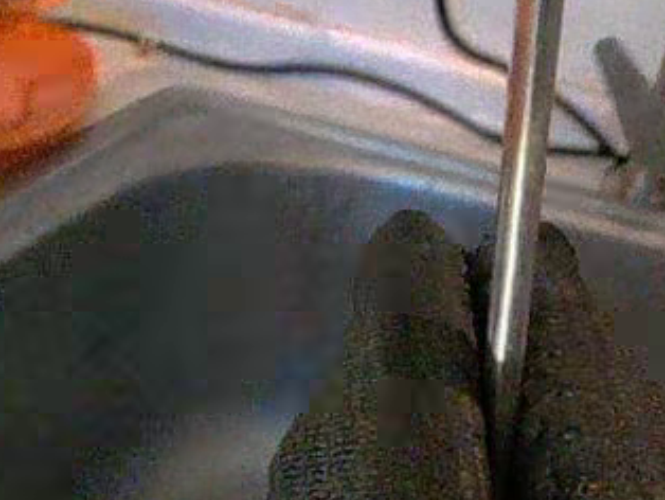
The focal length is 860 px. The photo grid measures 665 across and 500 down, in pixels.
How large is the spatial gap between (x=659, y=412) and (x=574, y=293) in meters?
0.015

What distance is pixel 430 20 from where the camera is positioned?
0.477m

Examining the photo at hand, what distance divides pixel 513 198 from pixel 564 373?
1.5cm

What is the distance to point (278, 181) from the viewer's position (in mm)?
406

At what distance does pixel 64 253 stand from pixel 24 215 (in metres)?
0.019

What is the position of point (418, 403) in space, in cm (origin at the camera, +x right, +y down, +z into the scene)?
(0.6, 1.1, 6.4)

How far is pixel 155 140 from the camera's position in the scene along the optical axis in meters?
0.395

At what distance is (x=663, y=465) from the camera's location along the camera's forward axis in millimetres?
60

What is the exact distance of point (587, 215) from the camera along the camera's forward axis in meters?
0.412

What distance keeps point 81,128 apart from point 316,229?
0.384 ft

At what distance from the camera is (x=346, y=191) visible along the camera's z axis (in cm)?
41.3

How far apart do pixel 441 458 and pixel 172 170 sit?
1.075ft

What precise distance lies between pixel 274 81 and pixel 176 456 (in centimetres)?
21.1

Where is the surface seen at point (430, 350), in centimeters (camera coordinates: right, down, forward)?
(0.8, 0.8, 6.8)

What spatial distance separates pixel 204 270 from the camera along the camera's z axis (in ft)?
1.289

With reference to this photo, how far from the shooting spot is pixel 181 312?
15.34 inches

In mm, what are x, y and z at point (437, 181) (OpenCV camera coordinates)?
(52, -34, 415)

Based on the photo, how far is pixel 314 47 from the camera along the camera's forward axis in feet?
1.612
